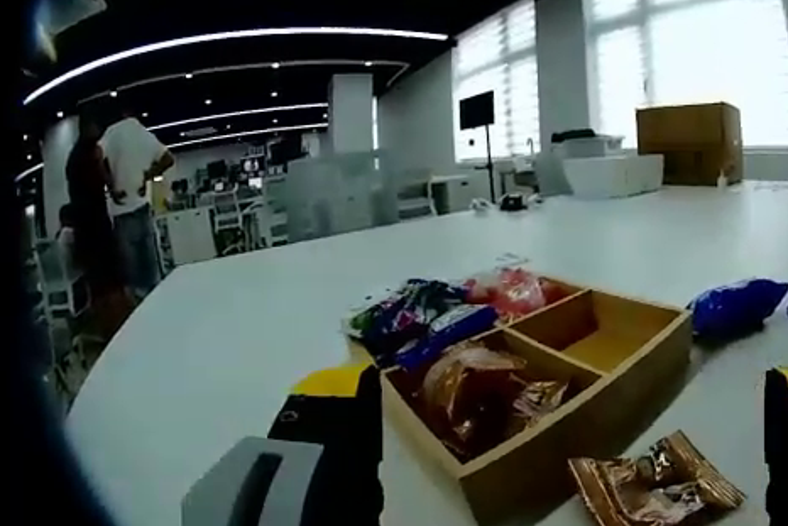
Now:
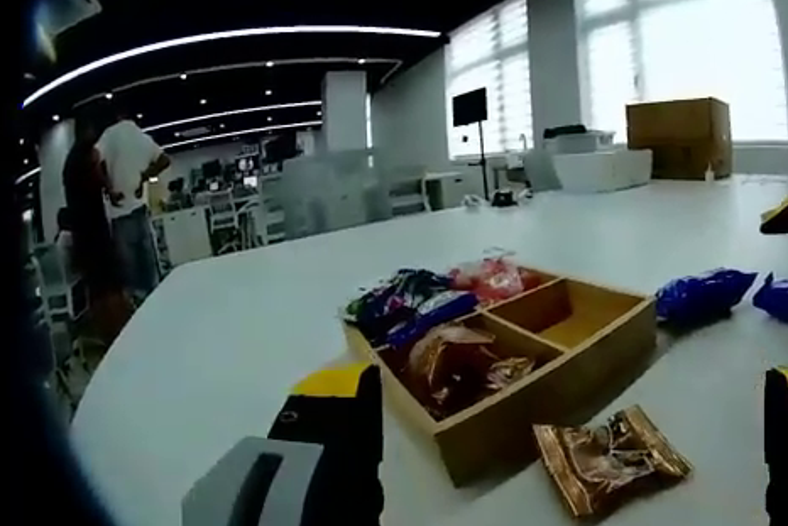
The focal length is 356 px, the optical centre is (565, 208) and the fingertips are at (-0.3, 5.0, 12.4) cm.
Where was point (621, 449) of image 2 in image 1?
[669, 482]
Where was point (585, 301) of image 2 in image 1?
[612, 314]
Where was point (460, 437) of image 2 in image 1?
[487, 474]
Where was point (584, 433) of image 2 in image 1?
[627, 467]
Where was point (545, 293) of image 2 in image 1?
[570, 306]
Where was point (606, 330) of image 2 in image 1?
[645, 349]
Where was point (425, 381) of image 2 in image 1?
[443, 413]
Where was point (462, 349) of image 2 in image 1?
[487, 376]
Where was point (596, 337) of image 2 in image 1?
[635, 357]
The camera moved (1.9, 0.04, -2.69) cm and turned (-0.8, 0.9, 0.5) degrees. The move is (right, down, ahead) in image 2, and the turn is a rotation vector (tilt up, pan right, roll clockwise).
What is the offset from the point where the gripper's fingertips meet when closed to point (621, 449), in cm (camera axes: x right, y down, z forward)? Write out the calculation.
Match in image 1: (669, 482)
Lens distortion: too large to triangulate
Estimated depth ≈ 16.1 cm
Right of the camera ≈ 3.0 cm
Down from the camera ≈ 13.2 cm
From the fingertips = (right, down, depth) - fingertips = (3.0, 13.2, 16.1) - (-0.3, 5.0, 12.4) = (3.3, 8.2, 3.7) cm
Between the fingers? no
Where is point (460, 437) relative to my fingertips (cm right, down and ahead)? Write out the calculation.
Match in image 1: (487, 474)
Lens distortion: too large to triangulate
Estimated depth ≈ 14.6 cm
Right of the camera ≈ -5.3 cm
Down from the camera ≈ 11.5 cm
From the fingertips = (right, down, depth) - fingertips = (-5.3, 11.5, 14.6) - (-0.3, 5.0, 12.4) = (-5.0, 6.5, 2.2) cm
Between the fingers? no
